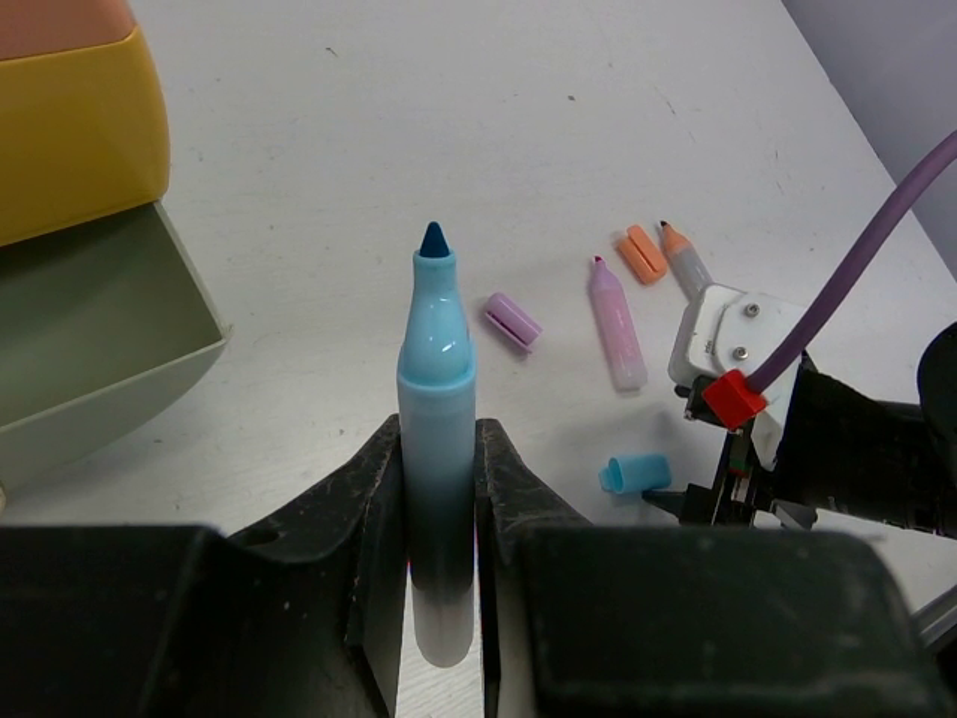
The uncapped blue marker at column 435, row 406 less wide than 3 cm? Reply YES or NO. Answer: YES
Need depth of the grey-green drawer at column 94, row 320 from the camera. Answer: 27.7 cm
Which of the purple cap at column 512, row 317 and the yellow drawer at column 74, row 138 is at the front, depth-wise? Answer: The yellow drawer
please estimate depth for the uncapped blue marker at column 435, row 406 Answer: 10.2 cm
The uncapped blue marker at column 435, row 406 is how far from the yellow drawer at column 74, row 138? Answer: 18.0 cm
